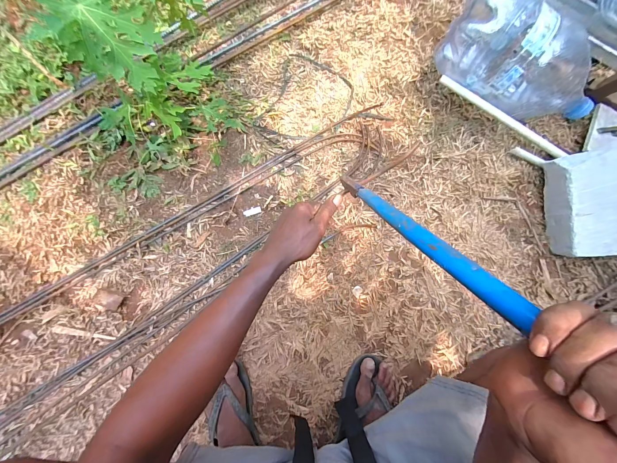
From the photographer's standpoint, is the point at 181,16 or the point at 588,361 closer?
the point at 588,361

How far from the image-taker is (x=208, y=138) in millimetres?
727

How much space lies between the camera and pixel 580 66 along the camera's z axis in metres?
0.684

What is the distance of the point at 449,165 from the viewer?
2.566 ft

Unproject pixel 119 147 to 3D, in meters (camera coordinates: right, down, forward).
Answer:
(-0.508, -0.225, 0.706)

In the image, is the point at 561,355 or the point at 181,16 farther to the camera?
the point at 181,16

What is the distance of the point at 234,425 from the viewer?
0.548 m

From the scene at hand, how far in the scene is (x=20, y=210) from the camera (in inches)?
26.74

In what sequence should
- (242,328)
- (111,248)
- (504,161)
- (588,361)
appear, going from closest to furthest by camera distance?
(588,361), (242,328), (111,248), (504,161)

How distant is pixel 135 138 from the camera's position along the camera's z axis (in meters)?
0.708

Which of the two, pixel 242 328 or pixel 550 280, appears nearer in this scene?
pixel 242 328

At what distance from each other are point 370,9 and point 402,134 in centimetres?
43.2

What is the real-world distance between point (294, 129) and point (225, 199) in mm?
287

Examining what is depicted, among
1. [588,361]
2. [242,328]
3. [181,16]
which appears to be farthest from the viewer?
[181,16]

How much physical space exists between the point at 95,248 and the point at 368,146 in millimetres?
784

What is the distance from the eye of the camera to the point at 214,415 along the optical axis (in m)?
0.548

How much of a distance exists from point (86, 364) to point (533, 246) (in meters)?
1.203

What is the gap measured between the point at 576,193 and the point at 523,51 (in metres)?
0.369

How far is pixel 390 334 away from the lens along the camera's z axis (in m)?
0.649

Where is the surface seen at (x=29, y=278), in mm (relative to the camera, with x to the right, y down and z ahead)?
(-696, 116, 657)

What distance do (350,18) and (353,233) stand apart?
0.700m

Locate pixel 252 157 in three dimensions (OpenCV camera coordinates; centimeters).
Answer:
(-15.7, -20.5, 73.2)

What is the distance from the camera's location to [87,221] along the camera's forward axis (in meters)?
0.675
